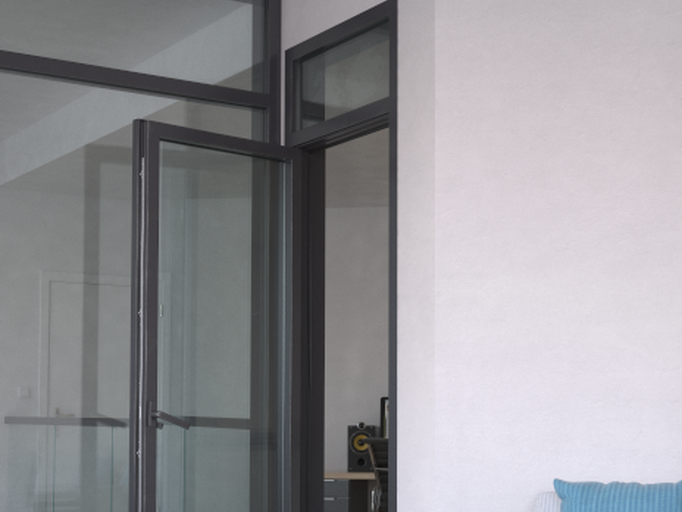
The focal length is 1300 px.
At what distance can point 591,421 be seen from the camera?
14.6 feet

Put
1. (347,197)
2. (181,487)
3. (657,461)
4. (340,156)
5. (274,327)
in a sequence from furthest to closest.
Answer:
(347,197) → (340,156) → (274,327) → (181,487) → (657,461)

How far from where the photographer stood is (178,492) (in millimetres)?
5095

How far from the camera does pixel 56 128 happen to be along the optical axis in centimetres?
530

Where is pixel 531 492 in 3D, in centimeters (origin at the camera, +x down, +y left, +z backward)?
(82, -66, -447)

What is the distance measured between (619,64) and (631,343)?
99cm

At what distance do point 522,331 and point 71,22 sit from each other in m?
2.22

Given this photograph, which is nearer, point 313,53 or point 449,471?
point 449,471

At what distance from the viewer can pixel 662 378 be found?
441cm

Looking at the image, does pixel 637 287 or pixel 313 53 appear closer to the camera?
pixel 637 287

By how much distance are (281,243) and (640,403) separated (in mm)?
1790

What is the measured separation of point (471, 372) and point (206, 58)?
1.93 meters

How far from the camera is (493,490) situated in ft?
14.8

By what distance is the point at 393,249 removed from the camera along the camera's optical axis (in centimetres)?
491

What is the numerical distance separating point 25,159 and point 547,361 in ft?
7.15

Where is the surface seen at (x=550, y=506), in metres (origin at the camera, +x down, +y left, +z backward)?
(0.83, -0.69, -4.24)

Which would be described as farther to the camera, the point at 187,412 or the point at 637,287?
the point at 187,412

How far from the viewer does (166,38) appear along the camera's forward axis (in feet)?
18.3

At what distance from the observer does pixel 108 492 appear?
5228 millimetres

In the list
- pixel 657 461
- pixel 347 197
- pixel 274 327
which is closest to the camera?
pixel 657 461

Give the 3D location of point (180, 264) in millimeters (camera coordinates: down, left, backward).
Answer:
(36, 624, -5205)

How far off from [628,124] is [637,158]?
0.41 ft

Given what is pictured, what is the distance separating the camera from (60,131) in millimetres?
5307
